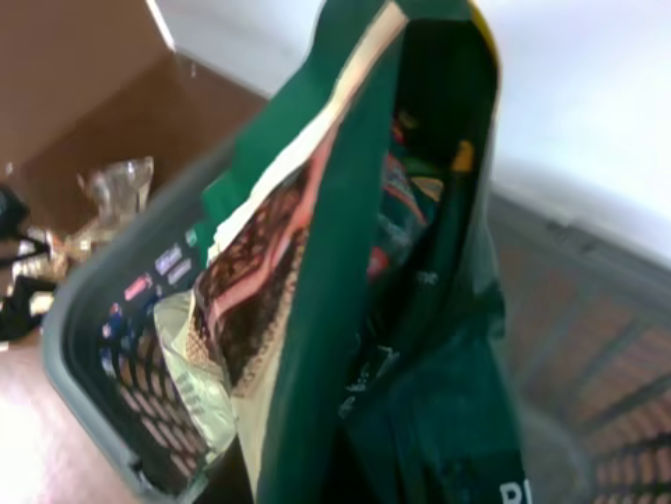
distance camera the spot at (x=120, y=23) 856 mm
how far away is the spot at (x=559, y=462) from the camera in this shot 431 mm
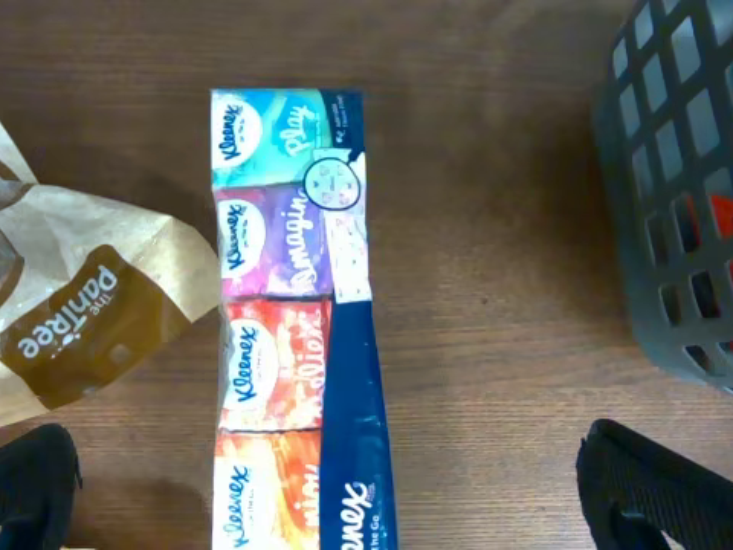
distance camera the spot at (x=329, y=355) 205 mm
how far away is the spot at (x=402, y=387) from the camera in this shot 266 mm
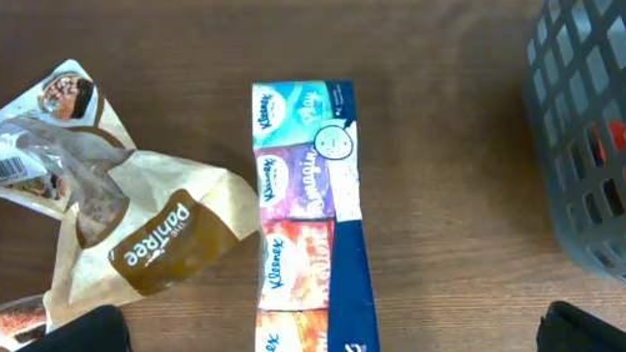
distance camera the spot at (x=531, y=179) 319 mm
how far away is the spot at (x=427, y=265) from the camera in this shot 300 mm
